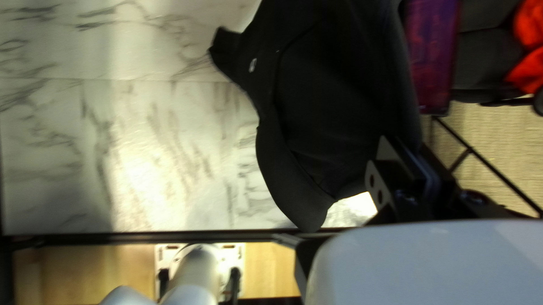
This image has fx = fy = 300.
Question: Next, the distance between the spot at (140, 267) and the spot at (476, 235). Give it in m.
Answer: 0.704m

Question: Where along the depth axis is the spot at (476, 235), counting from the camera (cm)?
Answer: 7.4cm

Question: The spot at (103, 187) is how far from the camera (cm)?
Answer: 62.4cm

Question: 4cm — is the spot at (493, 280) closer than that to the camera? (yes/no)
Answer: no

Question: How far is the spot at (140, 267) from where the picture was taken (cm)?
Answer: 65.7cm

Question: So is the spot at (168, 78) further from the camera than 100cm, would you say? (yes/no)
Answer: no

